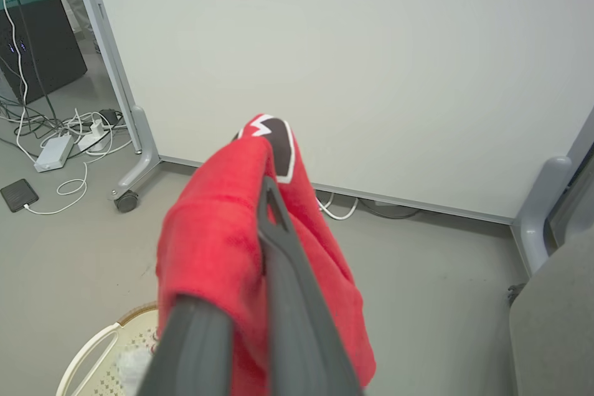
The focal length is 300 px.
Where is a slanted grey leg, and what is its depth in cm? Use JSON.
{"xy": [124, 195], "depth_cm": 84.2}
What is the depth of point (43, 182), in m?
1.036
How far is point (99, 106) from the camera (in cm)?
157.3
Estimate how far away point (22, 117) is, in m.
1.481
